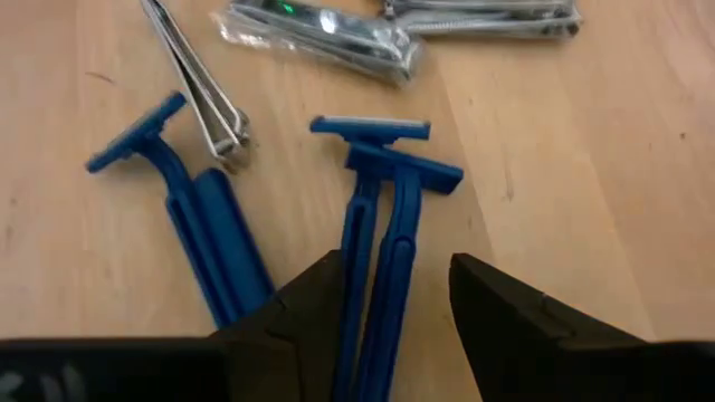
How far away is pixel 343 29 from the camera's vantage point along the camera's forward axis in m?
0.144

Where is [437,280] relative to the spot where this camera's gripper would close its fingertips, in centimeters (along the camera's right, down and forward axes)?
(1.6, 0.8, 1.4)

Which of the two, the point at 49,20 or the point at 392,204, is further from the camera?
the point at 49,20

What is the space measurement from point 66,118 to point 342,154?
106 millimetres

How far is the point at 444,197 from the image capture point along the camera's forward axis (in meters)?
0.131

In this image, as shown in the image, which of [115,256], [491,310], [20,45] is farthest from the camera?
[20,45]

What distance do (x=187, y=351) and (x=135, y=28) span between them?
15.9cm

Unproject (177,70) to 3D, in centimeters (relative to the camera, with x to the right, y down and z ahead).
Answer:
(-6.8, -4.9, 13.4)

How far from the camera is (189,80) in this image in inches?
5.25

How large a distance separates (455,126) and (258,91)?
3.04 inches

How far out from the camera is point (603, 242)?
128 mm

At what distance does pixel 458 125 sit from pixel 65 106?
0.151m

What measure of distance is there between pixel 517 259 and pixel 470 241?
0.017 metres

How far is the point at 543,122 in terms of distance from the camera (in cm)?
14.0

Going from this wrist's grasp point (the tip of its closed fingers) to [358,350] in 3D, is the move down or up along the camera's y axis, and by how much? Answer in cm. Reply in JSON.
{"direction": "down", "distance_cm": 2.7}

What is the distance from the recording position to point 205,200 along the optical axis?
4.66 inches

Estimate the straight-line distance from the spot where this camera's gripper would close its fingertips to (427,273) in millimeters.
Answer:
20

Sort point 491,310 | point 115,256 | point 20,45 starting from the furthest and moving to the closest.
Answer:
1. point 20,45
2. point 115,256
3. point 491,310

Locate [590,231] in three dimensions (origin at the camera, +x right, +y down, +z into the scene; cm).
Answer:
(8.3, 1.1, 12.9)

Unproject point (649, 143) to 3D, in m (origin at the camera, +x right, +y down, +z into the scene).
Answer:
(0.113, -0.023, 0.139)

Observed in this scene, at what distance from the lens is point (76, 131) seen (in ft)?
0.440

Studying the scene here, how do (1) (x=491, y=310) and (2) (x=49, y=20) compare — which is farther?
(2) (x=49, y=20)

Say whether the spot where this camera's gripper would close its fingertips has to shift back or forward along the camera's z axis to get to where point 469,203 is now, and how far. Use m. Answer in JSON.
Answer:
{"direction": "forward", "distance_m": 0.022}

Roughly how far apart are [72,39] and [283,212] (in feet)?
0.373

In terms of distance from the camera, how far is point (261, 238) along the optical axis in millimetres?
126

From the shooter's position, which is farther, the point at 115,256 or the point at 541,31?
the point at 541,31

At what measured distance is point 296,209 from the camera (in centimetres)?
12.9
